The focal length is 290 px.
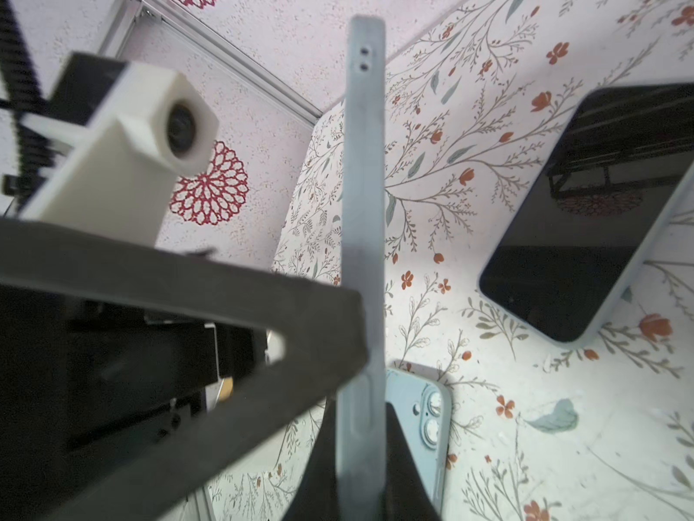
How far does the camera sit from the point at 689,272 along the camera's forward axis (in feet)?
0.436

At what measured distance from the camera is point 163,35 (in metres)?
0.565

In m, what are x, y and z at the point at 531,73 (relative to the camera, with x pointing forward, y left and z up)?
(0.238, -0.158, 0.149)

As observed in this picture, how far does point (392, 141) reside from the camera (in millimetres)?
383

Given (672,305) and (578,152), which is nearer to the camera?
(672,305)

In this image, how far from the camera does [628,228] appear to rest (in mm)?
150

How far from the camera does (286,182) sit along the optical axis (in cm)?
71.0

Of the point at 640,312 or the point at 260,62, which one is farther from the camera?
the point at 260,62

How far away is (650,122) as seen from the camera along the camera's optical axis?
15.5cm

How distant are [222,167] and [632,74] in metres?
0.644

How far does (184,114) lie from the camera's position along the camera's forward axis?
0.108m

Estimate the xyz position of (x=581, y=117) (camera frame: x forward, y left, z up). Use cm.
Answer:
(18.6, -15.9, 9.0)

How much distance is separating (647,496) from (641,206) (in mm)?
131

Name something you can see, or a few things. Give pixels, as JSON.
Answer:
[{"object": "phone case", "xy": [363, 203]}]

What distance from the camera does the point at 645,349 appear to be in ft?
0.452

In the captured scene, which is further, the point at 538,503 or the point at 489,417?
the point at 489,417

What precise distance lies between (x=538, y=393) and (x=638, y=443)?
4.5 cm

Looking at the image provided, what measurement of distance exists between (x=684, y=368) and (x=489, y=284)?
0.098 metres
